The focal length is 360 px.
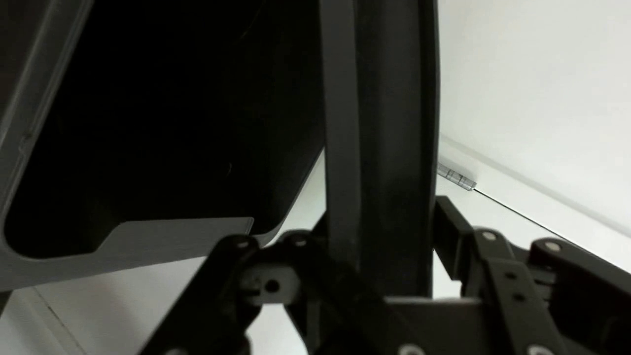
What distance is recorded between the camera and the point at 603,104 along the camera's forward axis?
603 millimetres

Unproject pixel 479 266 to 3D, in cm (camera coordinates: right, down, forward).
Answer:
(4.6, 2.5, 10.4)

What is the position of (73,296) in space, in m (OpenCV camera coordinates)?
(-0.735, 0.349, 1.083)

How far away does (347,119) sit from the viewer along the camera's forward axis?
128 millimetres

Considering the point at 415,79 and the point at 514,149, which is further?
the point at 514,149

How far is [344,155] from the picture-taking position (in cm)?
12.8

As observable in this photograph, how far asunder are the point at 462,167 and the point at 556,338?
2.179ft

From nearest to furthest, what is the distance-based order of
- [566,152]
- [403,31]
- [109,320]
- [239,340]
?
[239,340] < [403,31] < [566,152] < [109,320]

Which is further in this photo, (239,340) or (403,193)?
(403,193)

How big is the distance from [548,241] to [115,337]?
3.960ft

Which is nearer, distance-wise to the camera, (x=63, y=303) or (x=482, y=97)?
(x=482, y=97)

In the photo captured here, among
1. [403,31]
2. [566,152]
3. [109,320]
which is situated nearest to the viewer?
[403,31]

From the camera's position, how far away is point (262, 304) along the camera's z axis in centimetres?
11.6

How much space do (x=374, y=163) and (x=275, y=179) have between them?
0.599 meters

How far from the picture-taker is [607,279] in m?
0.101

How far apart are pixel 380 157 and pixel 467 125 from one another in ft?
1.932

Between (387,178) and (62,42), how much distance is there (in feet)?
0.800

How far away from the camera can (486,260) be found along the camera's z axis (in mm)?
105

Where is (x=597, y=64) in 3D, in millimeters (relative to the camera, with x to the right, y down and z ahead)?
(463, -192, 603)

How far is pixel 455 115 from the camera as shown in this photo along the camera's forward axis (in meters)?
0.696

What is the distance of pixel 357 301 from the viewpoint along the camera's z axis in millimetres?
87

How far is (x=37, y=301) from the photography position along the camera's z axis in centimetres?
112.8

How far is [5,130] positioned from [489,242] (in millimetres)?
307
